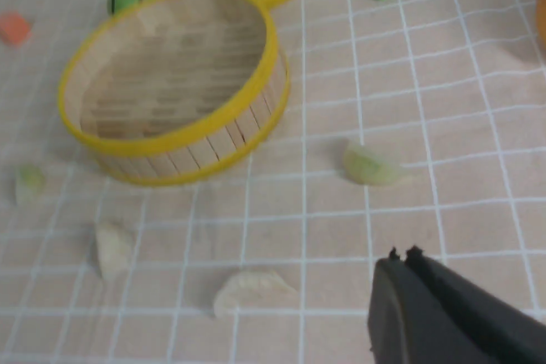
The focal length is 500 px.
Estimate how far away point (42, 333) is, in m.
0.43
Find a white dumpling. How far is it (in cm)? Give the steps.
Location: (254, 292)
Endpoints: (214, 299), (282, 278)
Span in pixels = √((282 - 214)² + (299 - 278)²) = 71 px
Real span ≈ 5.2 cm
Distance = focal length × real span / span in pixels = 500 × 5.2 / 71 = 36.6 cm
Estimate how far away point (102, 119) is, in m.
0.52
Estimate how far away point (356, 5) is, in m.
0.54
